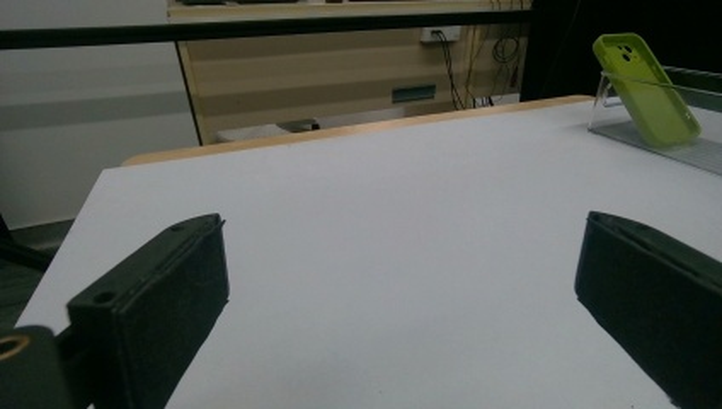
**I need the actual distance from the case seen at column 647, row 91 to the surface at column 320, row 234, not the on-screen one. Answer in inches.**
15.4

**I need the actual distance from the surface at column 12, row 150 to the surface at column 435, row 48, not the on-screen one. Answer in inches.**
61.8

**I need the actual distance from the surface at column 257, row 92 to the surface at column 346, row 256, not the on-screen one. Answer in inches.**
51.2

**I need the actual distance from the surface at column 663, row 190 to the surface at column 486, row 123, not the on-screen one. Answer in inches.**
8.9

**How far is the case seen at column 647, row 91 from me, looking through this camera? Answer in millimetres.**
400

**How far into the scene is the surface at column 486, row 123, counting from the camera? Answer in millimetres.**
508

